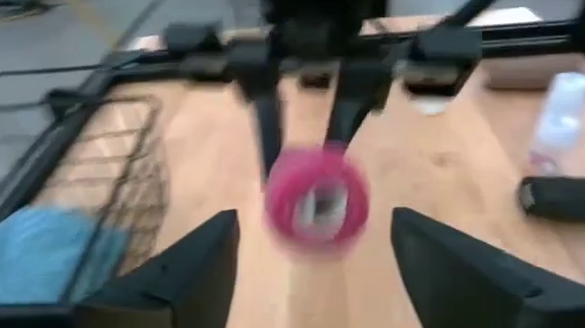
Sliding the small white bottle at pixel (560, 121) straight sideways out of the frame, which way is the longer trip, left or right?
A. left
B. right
A
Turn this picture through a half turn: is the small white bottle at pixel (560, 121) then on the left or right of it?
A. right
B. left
B
